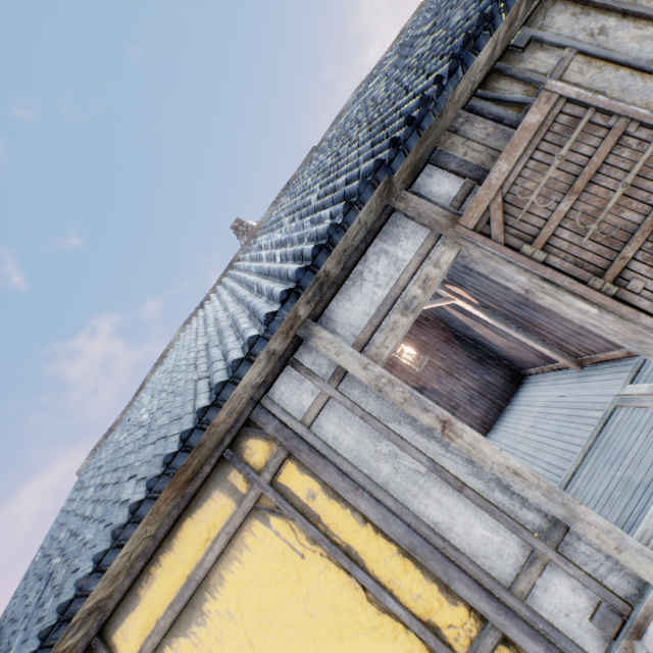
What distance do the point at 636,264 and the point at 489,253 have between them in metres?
0.90

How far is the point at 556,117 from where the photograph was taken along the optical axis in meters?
2.34

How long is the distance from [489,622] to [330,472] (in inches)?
52.9

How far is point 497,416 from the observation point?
278 inches

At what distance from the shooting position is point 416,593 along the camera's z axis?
2238 millimetres

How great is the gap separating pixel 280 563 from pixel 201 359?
183 centimetres

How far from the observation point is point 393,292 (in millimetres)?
2682

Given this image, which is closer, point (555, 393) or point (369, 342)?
point (369, 342)

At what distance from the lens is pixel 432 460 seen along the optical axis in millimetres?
2357

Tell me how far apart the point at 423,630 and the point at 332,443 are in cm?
131

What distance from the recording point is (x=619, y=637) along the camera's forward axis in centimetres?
195

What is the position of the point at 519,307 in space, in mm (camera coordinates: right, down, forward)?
(2695, -263, 4551)

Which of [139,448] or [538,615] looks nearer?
[538,615]

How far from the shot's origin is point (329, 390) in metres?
2.62

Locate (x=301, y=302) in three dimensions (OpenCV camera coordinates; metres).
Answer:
(-0.18, -0.17, 2.38)

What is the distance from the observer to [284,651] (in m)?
2.33

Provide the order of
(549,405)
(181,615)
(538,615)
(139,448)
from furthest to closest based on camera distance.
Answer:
(549,405), (139,448), (181,615), (538,615)

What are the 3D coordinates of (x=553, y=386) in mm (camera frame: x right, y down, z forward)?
(3778, 993, 5434)

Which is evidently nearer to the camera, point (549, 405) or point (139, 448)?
point (139, 448)

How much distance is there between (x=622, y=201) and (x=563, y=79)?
4.58 feet

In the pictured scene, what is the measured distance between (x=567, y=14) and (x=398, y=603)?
4999 mm

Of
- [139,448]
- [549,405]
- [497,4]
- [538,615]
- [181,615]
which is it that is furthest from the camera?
[549,405]

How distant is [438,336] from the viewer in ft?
25.2
